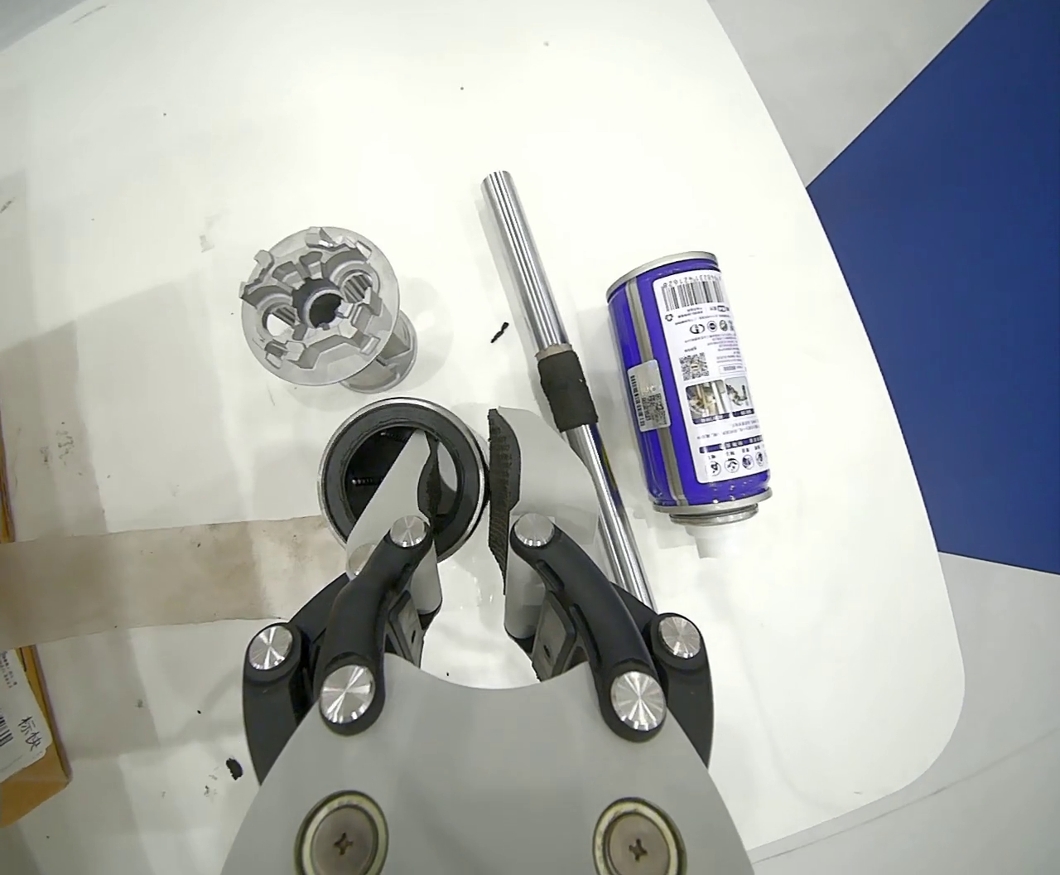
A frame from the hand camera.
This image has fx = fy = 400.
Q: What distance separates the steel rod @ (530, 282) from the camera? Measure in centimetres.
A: Approximately 17.3 cm.
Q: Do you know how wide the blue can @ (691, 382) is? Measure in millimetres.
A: Approximately 43 mm.
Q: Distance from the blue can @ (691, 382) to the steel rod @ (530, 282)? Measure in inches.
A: Approximately 3.2 in.
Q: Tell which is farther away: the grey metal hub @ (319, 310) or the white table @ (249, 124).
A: The white table.
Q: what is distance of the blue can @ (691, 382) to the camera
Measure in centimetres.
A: Approximately 13.6 cm.
